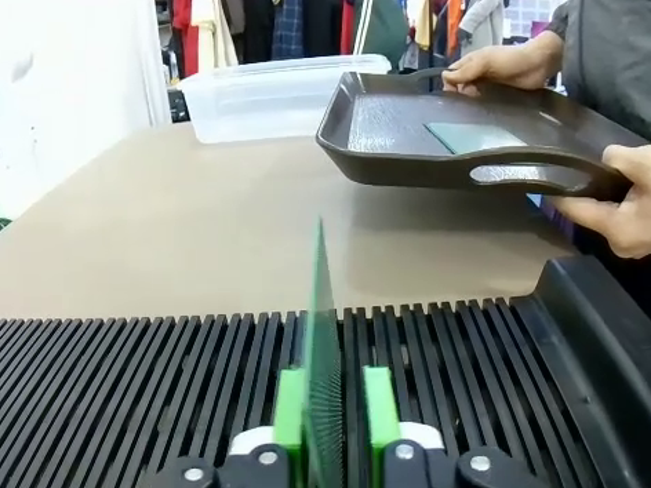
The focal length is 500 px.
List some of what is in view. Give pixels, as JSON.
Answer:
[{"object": "thin green rectangular PCB", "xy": [322, 332]}]

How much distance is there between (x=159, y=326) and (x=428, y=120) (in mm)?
359

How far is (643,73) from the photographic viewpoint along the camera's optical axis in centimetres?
35.0

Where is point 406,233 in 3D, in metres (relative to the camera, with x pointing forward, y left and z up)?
(0.409, -0.067, 0.009)

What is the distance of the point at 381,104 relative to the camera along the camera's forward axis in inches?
22.41

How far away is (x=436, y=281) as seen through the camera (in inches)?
13.12

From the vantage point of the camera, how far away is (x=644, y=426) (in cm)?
15.4

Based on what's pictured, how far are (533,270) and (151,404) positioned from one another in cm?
26.5

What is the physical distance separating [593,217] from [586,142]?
17.0cm

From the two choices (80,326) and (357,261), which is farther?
(357,261)

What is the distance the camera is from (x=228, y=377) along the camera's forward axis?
23.0 cm

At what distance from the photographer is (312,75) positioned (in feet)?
2.264

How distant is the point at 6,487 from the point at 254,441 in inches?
5.46

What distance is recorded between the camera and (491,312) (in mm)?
262

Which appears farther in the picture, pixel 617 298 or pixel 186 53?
pixel 186 53

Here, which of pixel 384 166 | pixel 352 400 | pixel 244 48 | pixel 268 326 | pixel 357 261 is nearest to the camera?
pixel 352 400

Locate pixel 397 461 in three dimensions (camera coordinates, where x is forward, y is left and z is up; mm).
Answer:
(109, -17, -51)

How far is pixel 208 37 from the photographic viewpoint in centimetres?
184.8
